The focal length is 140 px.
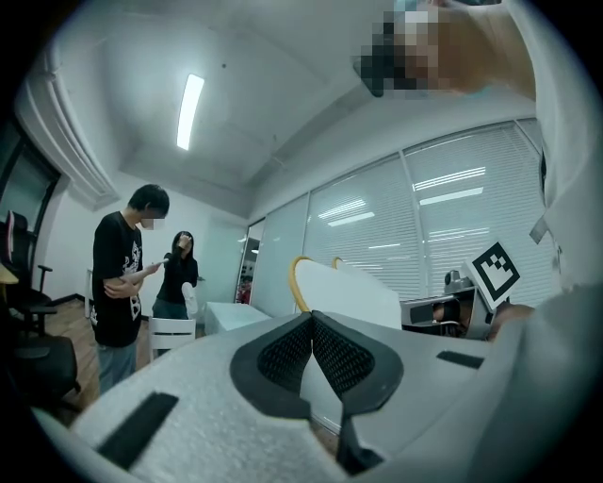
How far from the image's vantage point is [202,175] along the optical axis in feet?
8.165

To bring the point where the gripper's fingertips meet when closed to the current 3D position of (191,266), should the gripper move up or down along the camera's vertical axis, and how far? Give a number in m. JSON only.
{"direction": "down", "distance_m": 0.192}

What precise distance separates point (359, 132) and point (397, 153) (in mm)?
645

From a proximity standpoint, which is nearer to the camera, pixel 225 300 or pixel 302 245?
pixel 302 245

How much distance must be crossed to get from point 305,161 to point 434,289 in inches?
84.11

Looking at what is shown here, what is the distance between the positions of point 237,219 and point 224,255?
848mm

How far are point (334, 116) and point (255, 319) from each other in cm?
281.1

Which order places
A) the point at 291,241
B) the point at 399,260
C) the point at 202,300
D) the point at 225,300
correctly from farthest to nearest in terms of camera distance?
the point at 225,300 → the point at 202,300 → the point at 291,241 → the point at 399,260

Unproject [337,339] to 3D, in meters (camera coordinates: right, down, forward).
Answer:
(0.019, 0.058, 0.074)

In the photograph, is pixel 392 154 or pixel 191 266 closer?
pixel 392 154

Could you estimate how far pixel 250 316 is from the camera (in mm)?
1410

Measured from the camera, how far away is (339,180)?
1380mm

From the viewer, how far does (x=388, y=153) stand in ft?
3.298

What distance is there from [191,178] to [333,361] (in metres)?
3.550

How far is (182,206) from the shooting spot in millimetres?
2174

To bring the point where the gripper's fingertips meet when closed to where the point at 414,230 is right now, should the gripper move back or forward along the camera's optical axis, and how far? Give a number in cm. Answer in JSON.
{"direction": "forward", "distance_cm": 66.4}

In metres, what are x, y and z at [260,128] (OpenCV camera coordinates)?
(-0.715, -1.802, 1.856)

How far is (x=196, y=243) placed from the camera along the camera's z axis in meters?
2.300

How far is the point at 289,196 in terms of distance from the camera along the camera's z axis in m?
2.002

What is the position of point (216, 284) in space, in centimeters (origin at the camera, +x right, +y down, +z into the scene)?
(-174.3, 83.4, 245.2)

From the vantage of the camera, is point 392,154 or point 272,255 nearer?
point 392,154

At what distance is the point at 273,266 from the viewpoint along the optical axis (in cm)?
180.1

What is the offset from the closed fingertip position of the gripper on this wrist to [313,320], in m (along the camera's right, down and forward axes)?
(-0.002, 0.005, -0.012)

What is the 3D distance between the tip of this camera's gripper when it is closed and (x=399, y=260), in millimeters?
908

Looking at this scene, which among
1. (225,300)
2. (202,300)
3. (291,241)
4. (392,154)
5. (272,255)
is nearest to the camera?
(392,154)

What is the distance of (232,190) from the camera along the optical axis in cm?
295.9

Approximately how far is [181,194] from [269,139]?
6.549ft
